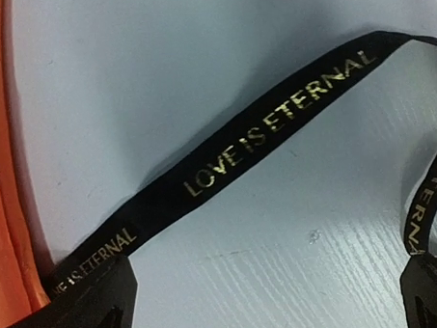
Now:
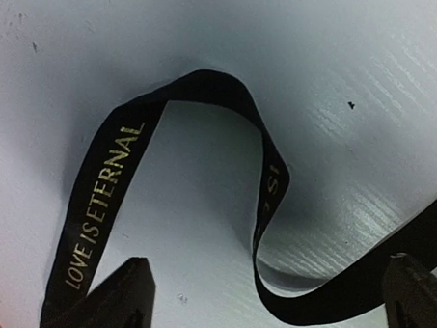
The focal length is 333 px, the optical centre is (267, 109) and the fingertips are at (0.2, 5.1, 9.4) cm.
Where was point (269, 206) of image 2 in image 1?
out of view
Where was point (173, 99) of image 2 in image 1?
[415, 39]
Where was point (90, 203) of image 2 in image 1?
[277, 108]
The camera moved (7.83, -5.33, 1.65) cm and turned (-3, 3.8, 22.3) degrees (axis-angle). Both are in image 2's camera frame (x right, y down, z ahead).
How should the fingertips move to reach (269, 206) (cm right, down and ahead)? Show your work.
Same point in image 1: out of view, so can't triangulate
Depth ≈ 13.2 cm
Right of the camera = (x - centre x) × depth / focal length = (269 - 267) × 13.2 / 333 = 0.1 cm
Down from the camera = (y - centre y) × depth / focal length = (206 - 109) × 13.2 / 333 = 3.8 cm
From the fingertips = (right, down, depth) - fingertips = (0.1, 3.8, 13.2) - (0.2, 5.1, 9.4) = (-0.1, -1.3, 3.8) cm
Would the fingertips close on that exact spot? no
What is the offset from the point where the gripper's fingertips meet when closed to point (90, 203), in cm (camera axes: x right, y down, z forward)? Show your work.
Same point in image 1: (277, 108)
Lens distortion: too large to triangulate
Depth ≈ 14.2 cm
Right of the camera ≈ -8.6 cm
Down from the camera ≈ 4.6 cm
From the fingertips = (right, down, depth) - fingertips = (-8.6, 4.6, 14.2) - (0.2, 5.1, 9.4) = (-8.8, -0.5, 4.8) cm
Would the fingertips close on that exact spot? no
